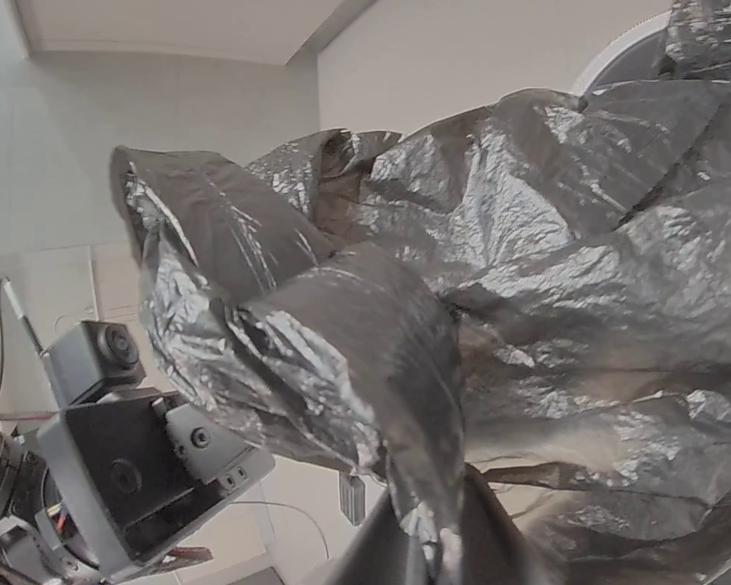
> which is nearer, the surface at [170, 429] or the surface at [445, 13]
surface at [170, 429]
> Distance of the surface at [309, 117] relative to the surface at [449, 0] (inches)? Number only.
21.7
> how far the surface at [309, 22] from the surface at [445, 13]
(Unit: inches) Number only.
13.7
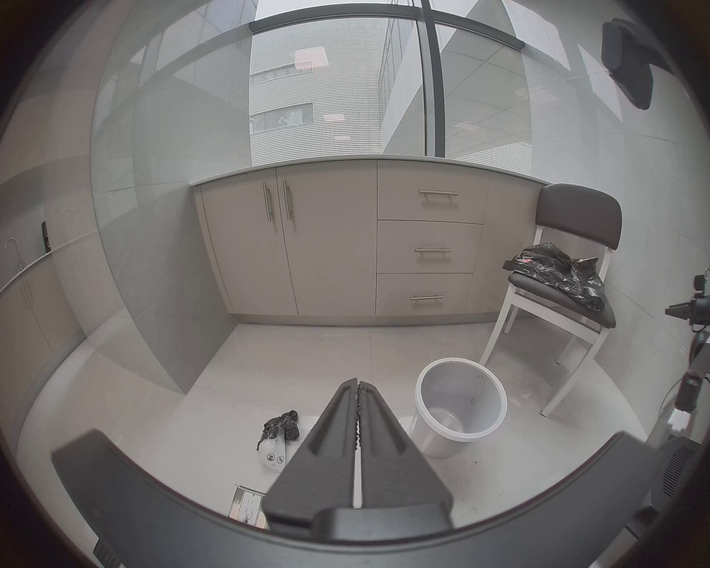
> Distance of the surface at [385, 416] relative to the surface at [487, 349] (inches)? Number only.
31.8
> how far the surface at [240, 255] from the surface at [200, 380]
(Unit: inches) Number only.
23.4
